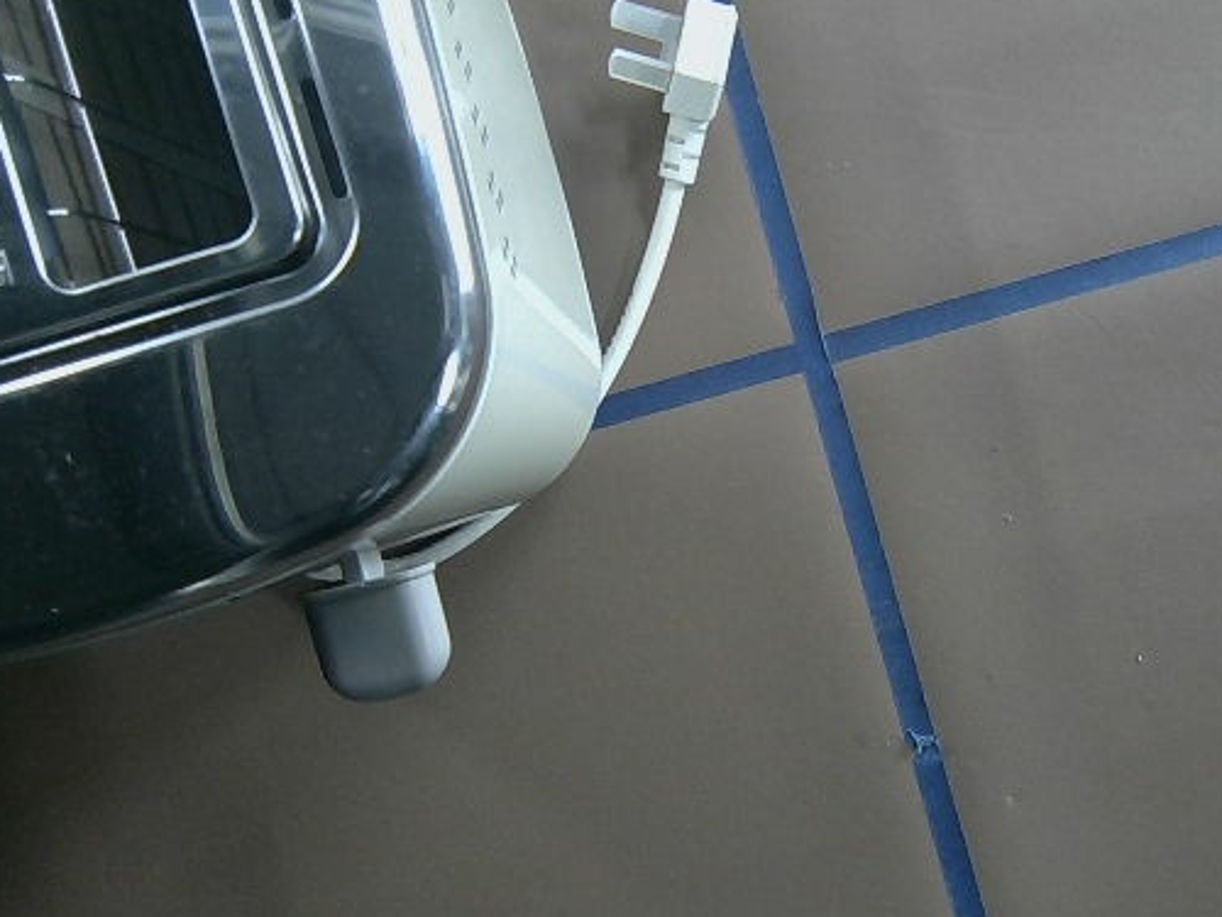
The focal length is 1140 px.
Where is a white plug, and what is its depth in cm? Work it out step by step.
Location: (687, 72)
Endpoints: (613, 77), (719, 95)
Size in the image = sqrt((719 - 613)^2 + (95 - 77)^2) = 108 px
Physical size: about 3.3 cm
Depth = focal length * physical size / size in the image = 1140 * 3.3 / 108 = 34.8 cm
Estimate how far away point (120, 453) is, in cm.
18.5
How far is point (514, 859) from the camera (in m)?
0.370
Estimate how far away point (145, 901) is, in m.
0.368
